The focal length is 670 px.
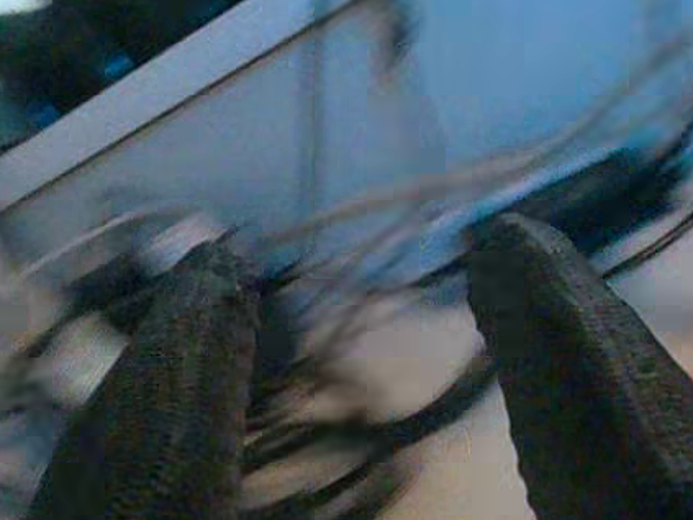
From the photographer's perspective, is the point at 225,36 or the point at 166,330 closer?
the point at 166,330

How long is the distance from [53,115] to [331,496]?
396 millimetres

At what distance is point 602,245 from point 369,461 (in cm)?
18.6

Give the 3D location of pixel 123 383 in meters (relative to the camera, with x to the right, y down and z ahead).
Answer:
(-0.024, 0.013, 0.071)

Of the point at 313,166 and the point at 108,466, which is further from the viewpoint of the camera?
the point at 313,166

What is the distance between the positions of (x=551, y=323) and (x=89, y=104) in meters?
0.45

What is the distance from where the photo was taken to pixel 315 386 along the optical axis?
1.379ft

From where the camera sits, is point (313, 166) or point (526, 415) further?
point (313, 166)

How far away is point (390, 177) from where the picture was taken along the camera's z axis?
0.46 meters

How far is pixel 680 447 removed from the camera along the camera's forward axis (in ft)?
0.20

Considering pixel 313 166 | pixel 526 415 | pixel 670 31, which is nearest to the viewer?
pixel 526 415

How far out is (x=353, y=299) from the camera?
0.48 meters

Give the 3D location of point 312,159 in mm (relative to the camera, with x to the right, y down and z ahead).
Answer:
(-24, -70, 462)

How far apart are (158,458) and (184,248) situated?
0.39m

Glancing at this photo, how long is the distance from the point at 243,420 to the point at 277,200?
1.327 ft

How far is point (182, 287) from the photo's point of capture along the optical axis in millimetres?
86

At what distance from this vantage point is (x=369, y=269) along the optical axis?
48.0 centimetres

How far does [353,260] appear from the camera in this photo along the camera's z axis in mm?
483

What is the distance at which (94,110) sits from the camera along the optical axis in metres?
0.47

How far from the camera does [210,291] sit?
86mm

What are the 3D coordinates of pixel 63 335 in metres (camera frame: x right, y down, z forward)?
(-0.177, 0.047, 0.408)

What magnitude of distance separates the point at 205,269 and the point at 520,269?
0.04 m

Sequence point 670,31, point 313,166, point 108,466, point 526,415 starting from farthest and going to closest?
point 313,166
point 670,31
point 526,415
point 108,466
